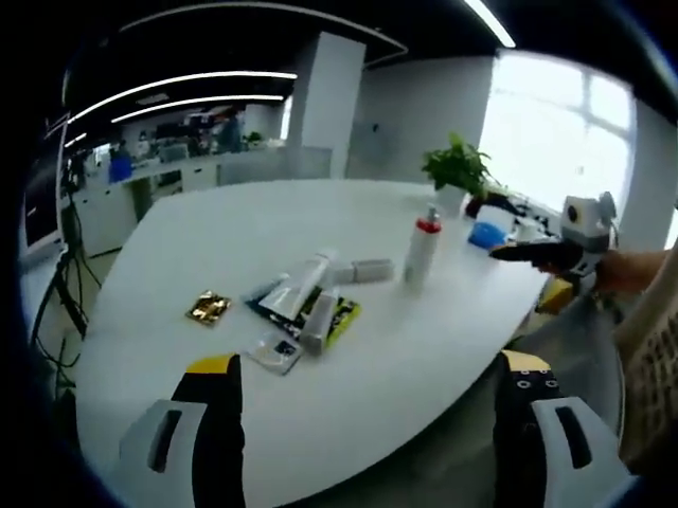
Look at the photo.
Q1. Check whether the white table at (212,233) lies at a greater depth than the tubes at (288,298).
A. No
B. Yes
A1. B.

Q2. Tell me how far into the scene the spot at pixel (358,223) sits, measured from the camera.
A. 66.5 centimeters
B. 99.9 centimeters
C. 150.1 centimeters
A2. A.

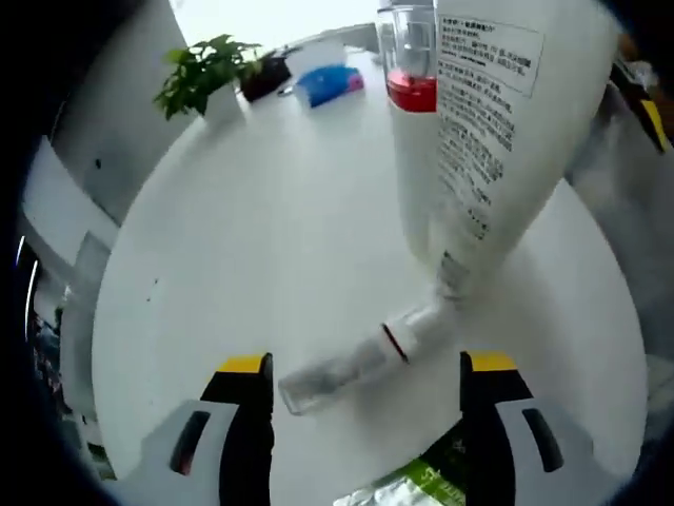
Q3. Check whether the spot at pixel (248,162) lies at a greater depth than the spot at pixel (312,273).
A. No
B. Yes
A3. B.

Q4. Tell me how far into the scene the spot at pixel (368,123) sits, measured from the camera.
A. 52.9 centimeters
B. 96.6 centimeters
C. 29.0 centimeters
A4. C.

